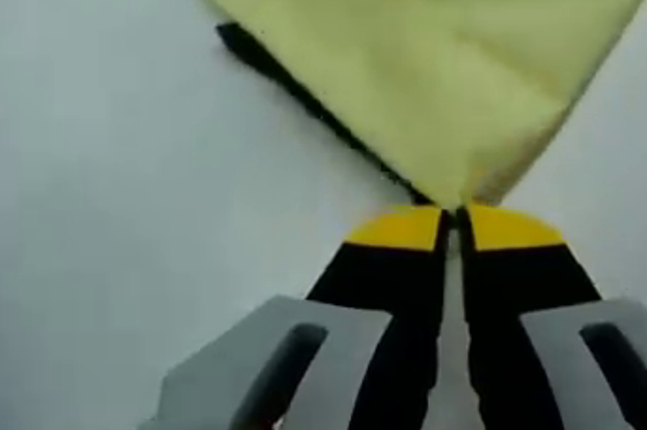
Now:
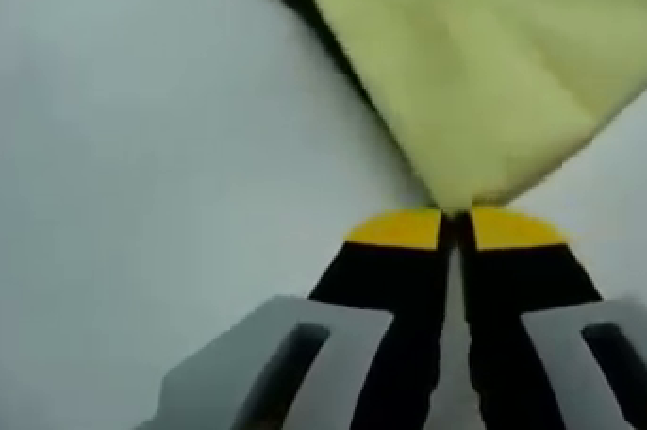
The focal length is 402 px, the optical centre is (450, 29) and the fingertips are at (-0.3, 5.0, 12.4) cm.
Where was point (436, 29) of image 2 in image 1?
[395, 57]
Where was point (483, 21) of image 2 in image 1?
[439, 37]
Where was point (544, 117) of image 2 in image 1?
[513, 113]
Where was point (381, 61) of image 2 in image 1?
[356, 103]
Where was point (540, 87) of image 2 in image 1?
[503, 85]
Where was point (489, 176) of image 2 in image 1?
[476, 175]
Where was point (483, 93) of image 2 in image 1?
[452, 105]
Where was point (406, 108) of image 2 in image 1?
[388, 139]
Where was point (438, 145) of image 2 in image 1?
[423, 160]
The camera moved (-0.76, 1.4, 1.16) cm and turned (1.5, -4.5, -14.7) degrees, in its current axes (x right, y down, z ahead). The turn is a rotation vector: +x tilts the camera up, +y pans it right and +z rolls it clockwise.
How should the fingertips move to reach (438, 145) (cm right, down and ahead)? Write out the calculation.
Same point in image 1: (423, 160)
Lens distortion: too large to triangulate
Depth ≈ 13.5 cm
Right of the camera = (x − centre x) × depth / focal length = (438 − 450) × 13.5 / 402 = -0.4 cm
Down from the camera = (y − centre y) × depth / focal length = (145 − 29) × 13.5 / 402 = 3.9 cm
Offset = (right, down, depth) − fingertips = (-0.4, 3.9, 13.5) − (-0.3, 5.0, 12.4) = (-0.1, -1.1, 1.1) cm
Is that point where the fingertips would close? maybe
